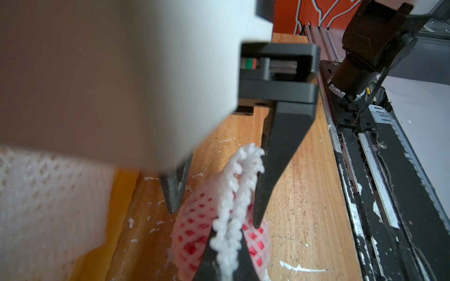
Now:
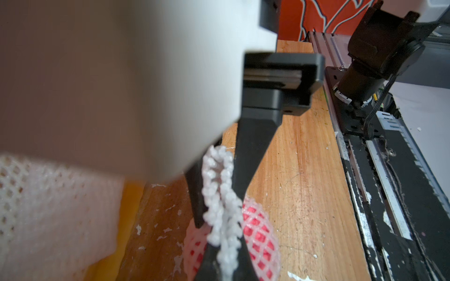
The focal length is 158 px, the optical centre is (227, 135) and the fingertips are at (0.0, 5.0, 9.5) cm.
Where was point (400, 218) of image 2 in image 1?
[389, 208]
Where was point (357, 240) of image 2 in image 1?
[347, 229]
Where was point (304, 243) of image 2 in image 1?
[296, 233]
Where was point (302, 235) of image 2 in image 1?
[295, 225]
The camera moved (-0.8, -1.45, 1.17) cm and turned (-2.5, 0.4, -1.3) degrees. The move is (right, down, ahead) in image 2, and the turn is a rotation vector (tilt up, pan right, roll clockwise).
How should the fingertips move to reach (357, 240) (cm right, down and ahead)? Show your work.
Same point in image 1: (347, 229)
Lens distortion: small
Without the rotation = (347, 229) rotated by (2.5, -0.4, 1.3) degrees = (340, 222)
Shift in y = 222 - 240 = -18 px
Pixels from centre = 222 - 135 = 87 px
Depth = (focal length · move down - pixels from centre · move ahead) / shift = (158 · (-1.45) - 87 · 1.17) / (-18) = (-229.1 - 101.79) / (-18) = -330.89 / (-18) = 18.4 cm
Right of the camera ≈ 15.1 cm
Down from the camera ≈ 11.5 cm
Offset = (right, down, depth) - fingertips = (15.1, 11.5, 18.4) - (0.0, 5.0, 9.5) = (15.1, 6.5, 8.9) cm
If I closed now, would that point be between the fingertips? no
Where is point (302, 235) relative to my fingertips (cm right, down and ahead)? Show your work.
Same point in image 1: (295, 225)
Lens distortion: small
Without the rotation = (295, 225) rotated by (2.5, -0.4, 1.3) degrees = (290, 217)
Shift in y = 217 - 235 = -18 px
Pixels from centre = 217 - 135 = 82 px
Depth = (focal length · move down - pixels from centre · move ahead) / shift = (158 · (-1.45) - 82 · 1.17) / (-18) = (-229.1 - 95.94) / (-18) = -325.04 / (-18) = 18.1 cm
Right of the camera ≈ 8.6 cm
Down from the camera ≈ 10.7 cm
Offset = (right, down, depth) - fingertips = (8.6, 10.7, 18.1) - (0.0, 5.0, 9.5) = (8.6, 5.7, 8.6) cm
If I closed now, would that point be between the fingertips? no
